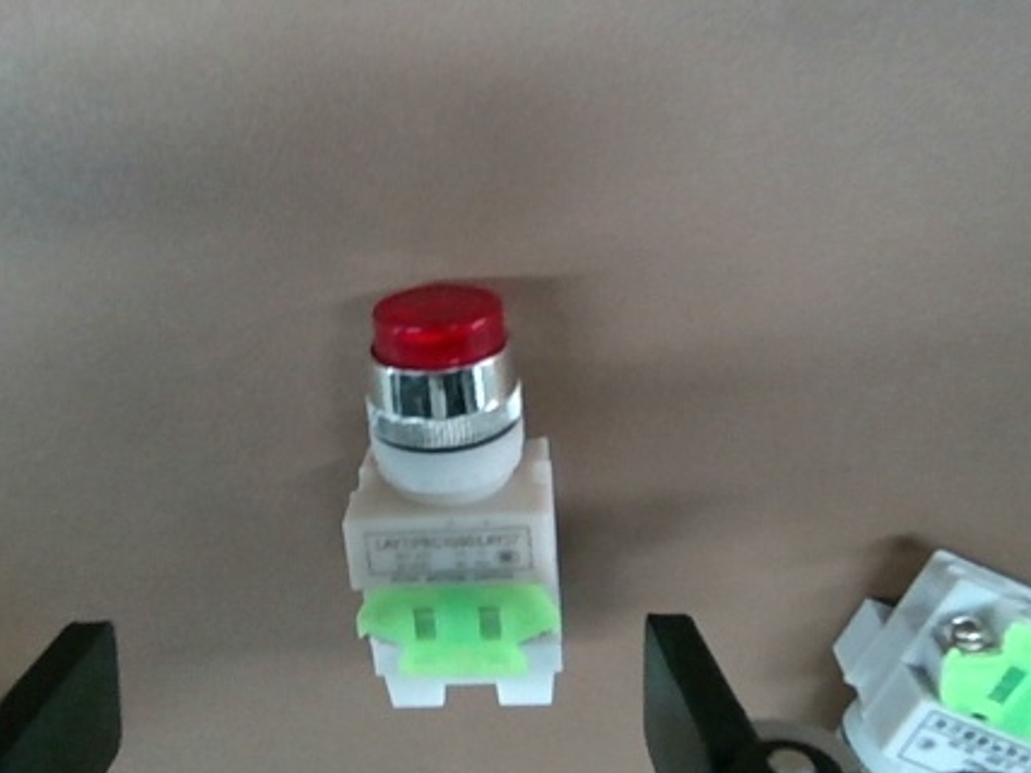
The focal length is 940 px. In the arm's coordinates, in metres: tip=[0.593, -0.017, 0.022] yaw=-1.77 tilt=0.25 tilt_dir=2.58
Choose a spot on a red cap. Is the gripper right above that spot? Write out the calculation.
Red cap: pixel (439, 326)
Going straight down, the gripper lands at: (389, 624)
Error right in the image ~ 0.010 m
Error up in the image ~ 0.056 m
Image right, in the arm's axes = (cos(yaw), sin(yaw)) = (cos(-1.77), sin(-1.77)) = (-0.198, -0.980)
Image up, in the arm's axes = (-sin(yaw), cos(yaw)) = (0.980, -0.198)
Move = error right * image right + error up * image up = 0.010 * (-0.198, -0.980) + 0.056 * (0.980, -0.198) = (0.053, -0.021) m
Target = tip + move = (0.593, -0.017) + (0.053, -0.021) = (0.646, -0.038) m
Distance to move = sqrt(0.053**2 + (-0.021)**2) = 0.057 m
Lined up (within 0.02 m)? 0.057 >= 0.02, so no
